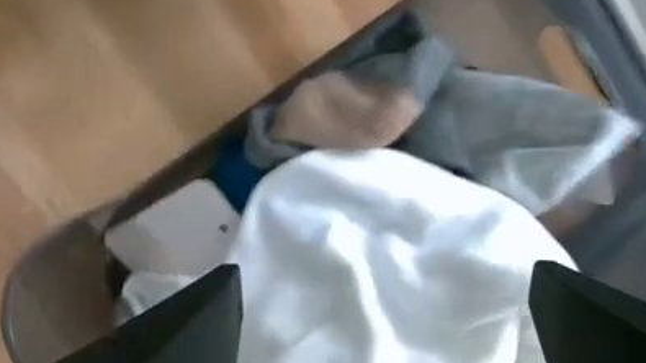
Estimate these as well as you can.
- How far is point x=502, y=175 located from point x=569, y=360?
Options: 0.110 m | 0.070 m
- 0.110 m
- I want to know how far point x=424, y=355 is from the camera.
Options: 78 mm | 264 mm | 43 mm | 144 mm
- 144 mm
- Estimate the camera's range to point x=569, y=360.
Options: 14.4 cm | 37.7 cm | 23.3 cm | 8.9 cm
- 8.9 cm
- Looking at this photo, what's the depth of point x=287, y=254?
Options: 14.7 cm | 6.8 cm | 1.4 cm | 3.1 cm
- 14.7 cm
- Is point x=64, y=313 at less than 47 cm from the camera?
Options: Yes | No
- Yes
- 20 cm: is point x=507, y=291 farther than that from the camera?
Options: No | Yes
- No
